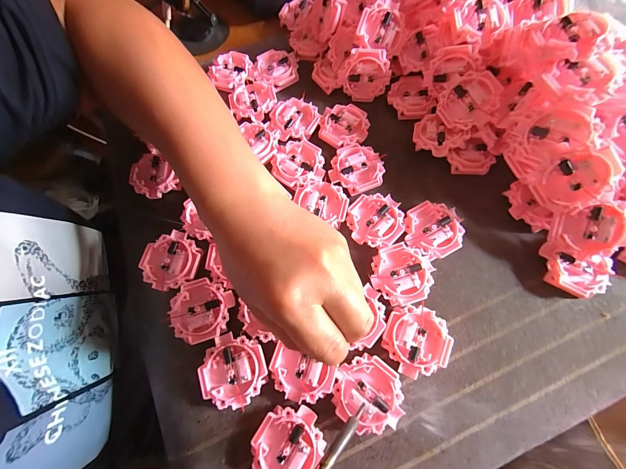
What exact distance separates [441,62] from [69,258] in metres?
0.395

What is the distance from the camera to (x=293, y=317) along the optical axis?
0.475 feet

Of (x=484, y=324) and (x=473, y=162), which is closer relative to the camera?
(x=484, y=324)

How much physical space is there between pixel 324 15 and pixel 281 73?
0.077 m

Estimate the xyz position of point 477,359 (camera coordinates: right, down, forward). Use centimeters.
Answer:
(13.8, 10.5, 23.1)

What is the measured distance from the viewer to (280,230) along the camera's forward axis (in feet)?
0.544

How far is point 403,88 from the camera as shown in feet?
1.020

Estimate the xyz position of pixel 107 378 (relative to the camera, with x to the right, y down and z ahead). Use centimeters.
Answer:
(-19.3, 13.5, 25.8)

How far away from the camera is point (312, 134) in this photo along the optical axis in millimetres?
301

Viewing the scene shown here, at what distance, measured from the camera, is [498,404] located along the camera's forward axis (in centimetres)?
22.0

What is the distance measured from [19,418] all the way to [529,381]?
1.195 ft

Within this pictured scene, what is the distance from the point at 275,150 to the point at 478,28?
0.225m

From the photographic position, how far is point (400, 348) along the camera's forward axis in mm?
224

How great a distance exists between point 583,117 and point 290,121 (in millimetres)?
249

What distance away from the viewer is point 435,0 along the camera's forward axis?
27.7 cm

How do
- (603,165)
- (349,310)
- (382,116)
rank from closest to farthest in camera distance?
(349,310)
(603,165)
(382,116)

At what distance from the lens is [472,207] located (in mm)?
277

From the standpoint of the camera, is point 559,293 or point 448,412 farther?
point 559,293

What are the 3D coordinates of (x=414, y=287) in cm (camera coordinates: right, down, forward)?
(8.8, 4.5, 23.7)

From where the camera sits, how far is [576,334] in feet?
0.773

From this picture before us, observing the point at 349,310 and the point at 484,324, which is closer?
the point at 349,310

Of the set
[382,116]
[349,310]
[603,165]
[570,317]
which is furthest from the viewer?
[382,116]

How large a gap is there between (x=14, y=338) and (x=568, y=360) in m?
0.426
